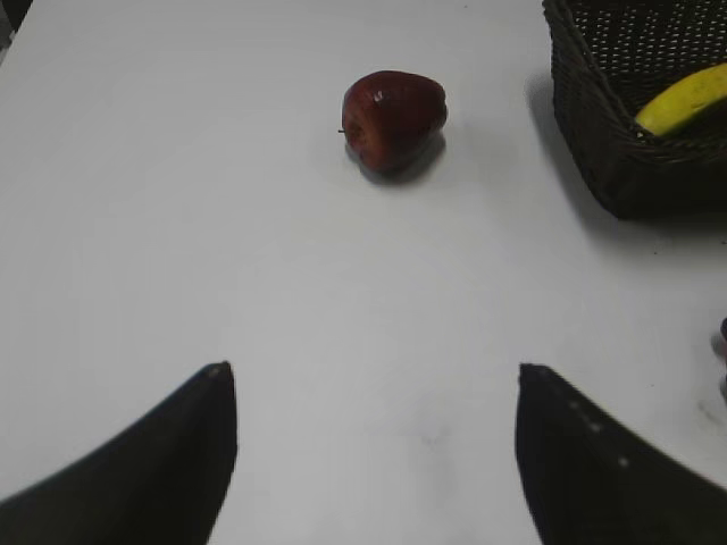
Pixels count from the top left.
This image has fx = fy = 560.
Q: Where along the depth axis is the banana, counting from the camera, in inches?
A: 16.9 inches
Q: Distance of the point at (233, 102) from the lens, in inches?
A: 19.9 inches
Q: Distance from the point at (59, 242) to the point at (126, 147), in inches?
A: 4.0 inches
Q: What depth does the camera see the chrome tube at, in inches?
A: I can't see the chrome tube here.
